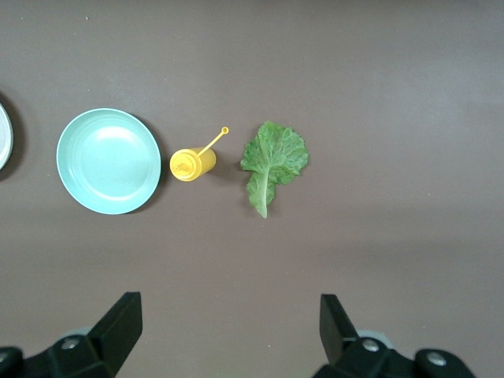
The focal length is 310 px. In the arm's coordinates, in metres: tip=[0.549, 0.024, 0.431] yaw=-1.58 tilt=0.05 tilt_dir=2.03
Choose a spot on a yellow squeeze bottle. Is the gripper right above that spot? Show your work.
Yellow squeeze bottle: at (190, 163)
Spot straight below the gripper: (254, 192)
Gap right in the picture ≈ -0.088 m
Gap up in the picture ≈ 0.062 m
Picture right, in the arm's axes = (cos(yaw), sin(yaw)) = (cos(-1.58), sin(-1.58)) = (-0.009, -1.000)
Picture up, in the arm's axes = (-sin(yaw), cos(yaw)) = (1.000, -0.009)
Move = gap right × picture right + gap up × picture up = -0.088 × (-0.009, -1.000) + 0.062 × (1.000, -0.009) = (0.063, 0.087) m
Goal = tip + move = (0.549, 0.024) + (0.063, 0.087) = (0.612, 0.111) m
Length of the move = √(0.063² + 0.087²) = 0.107 m
Lined up (within 0.02 m)? 0.107 ≥ 0.02, so no
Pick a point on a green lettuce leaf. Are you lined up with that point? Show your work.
Green lettuce leaf: at (276, 157)
Spot straight below the gripper: (254, 192)
Gap right in the picture ≈ 0.039 m
Gap up in the picture ≈ 0.065 m
Picture right, in the arm's axes = (cos(yaw), sin(yaw)) = (cos(-1.58), sin(-1.58)) = (-0.009, -1.000)
Picture up, in the arm's axes = (-sin(yaw), cos(yaw)) = (1.000, -0.009)
Move = gap right × picture right + gap up × picture up = 0.039 × (-0.009, -1.000) + 0.065 × (1.000, -0.009) = (0.065, -0.040) m
Goal = tip + move = (0.549, 0.024) + (0.065, -0.040) = (0.614, -0.016) m
Length of the move = √(0.065² + (-0.040)²) = 0.076 m
Lined up (within 0.02 m)? 0.076 ≥ 0.02, so no
